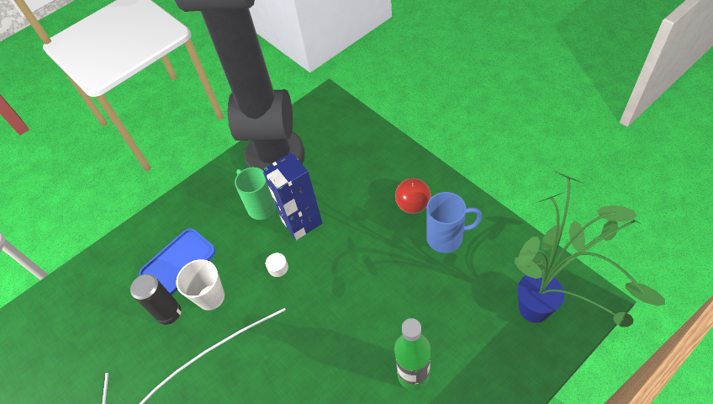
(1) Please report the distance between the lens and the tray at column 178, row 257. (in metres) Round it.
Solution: 1.2
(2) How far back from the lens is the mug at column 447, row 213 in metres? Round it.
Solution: 1.2
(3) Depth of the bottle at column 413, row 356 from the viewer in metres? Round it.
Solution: 0.9
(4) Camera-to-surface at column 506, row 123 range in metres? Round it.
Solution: 2.3
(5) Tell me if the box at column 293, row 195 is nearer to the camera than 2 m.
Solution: Yes.
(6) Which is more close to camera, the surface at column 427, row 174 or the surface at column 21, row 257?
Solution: surface at column 427, row 174
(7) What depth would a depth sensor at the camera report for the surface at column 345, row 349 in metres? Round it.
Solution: 1.1
